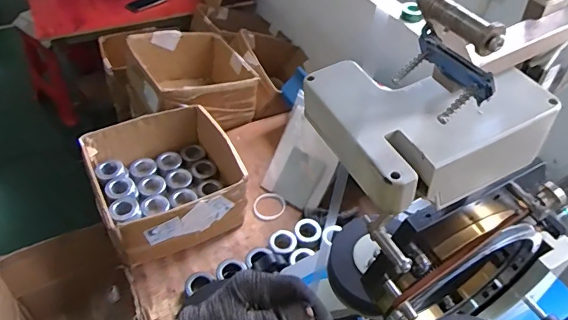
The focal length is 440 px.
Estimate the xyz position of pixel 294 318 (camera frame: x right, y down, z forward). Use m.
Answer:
(0.009, 0.126, 0.349)

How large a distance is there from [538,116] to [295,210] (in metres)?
0.915

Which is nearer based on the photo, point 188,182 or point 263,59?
point 188,182

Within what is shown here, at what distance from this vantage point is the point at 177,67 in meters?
1.490

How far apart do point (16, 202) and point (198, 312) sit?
2175 mm

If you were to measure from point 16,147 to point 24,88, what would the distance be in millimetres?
327

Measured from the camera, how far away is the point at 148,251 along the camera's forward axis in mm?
1030

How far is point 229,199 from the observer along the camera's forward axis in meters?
1.015

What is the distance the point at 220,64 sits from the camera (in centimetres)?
142.3

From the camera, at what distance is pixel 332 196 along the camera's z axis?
1152 mm

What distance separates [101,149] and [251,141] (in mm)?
433

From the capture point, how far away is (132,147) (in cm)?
117.9

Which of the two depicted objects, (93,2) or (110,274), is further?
(93,2)

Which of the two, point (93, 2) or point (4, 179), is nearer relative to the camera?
point (93, 2)

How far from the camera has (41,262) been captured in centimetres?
110.2

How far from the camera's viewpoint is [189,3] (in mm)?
1816

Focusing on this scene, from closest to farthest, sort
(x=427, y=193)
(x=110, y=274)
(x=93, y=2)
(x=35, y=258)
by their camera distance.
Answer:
(x=427, y=193) < (x=35, y=258) < (x=110, y=274) < (x=93, y=2)

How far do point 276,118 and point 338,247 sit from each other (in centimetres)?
85.6

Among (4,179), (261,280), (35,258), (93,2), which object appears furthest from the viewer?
(4,179)

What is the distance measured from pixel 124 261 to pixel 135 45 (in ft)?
2.252

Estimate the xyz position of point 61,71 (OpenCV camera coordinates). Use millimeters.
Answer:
(-1111, -441, 2199)

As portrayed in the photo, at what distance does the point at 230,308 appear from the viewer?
347mm

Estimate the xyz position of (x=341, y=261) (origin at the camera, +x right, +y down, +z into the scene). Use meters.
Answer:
(0.078, 0.138, 0.596)
